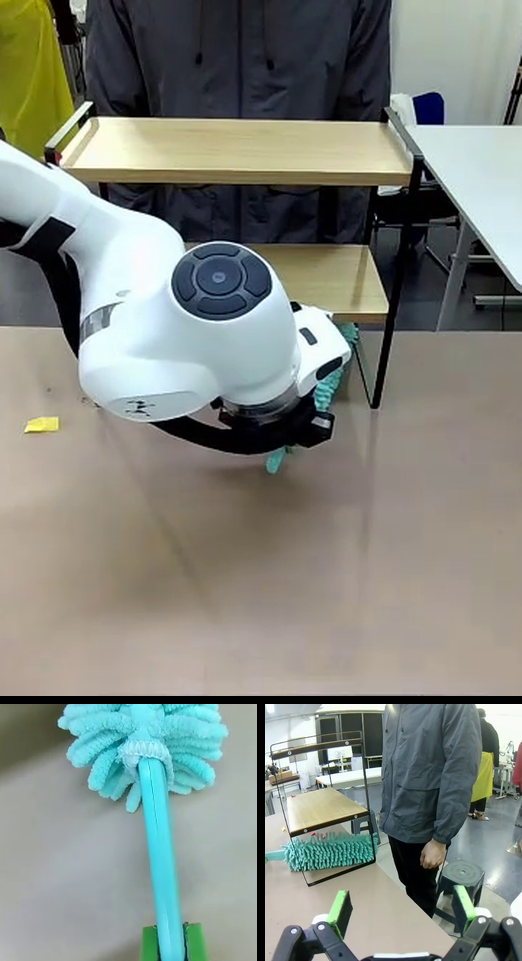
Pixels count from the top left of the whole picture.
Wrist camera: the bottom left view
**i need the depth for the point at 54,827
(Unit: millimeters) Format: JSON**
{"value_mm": 203}

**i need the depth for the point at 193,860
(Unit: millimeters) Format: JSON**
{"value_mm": 194}

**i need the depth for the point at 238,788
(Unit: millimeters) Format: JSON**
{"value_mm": 198}

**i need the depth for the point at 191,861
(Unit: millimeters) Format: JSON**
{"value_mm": 194}

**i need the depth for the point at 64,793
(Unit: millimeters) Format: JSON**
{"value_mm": 205}

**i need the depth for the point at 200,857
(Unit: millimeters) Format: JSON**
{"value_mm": 194}

